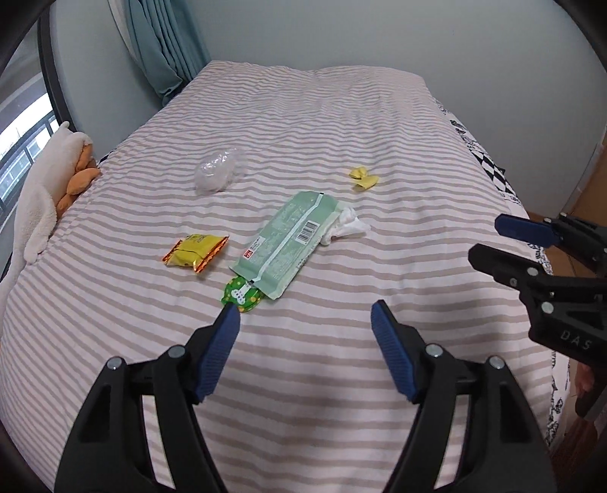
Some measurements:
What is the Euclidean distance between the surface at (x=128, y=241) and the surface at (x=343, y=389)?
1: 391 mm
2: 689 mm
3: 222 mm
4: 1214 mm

1

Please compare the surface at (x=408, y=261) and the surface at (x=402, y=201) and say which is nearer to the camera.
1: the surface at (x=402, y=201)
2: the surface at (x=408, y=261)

2

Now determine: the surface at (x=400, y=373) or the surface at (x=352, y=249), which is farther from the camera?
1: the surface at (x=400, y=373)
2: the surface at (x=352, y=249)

2

